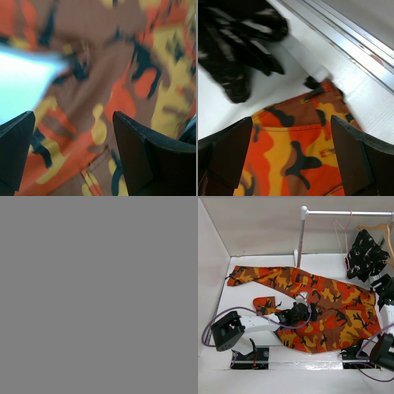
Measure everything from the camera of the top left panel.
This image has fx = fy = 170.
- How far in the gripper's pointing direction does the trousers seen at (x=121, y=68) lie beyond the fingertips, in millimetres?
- about 131 millimetres
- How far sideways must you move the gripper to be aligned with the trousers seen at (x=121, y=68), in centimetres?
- right by 7.6 centimetres
